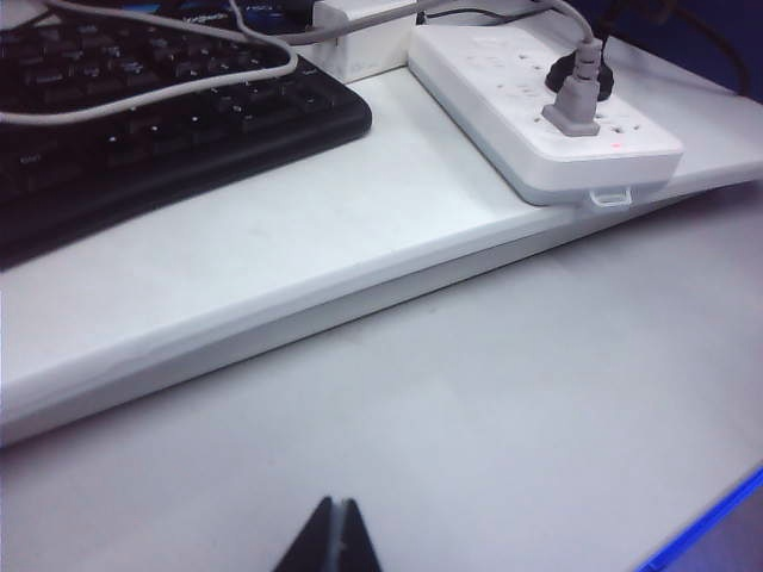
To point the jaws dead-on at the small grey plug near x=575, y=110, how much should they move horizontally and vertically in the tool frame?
Move the gripper 9.6 cm right and 2.7 cm up.
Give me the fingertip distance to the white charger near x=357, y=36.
31.8 cm from the fingertips.
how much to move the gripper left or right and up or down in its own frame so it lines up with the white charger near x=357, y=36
To center the white charger near x=357, y=36 on the tool axis, the gripper moves 1.6 cm left and 5.2 cm up.
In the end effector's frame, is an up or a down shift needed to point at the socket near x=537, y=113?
For pointing at the socket near x=537, y=113, the required vertical shift in the gripper's frame is up.
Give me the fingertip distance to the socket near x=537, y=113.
23.7 cm from the fingertips.
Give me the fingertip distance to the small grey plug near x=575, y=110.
22.9 cm from the fingertips.
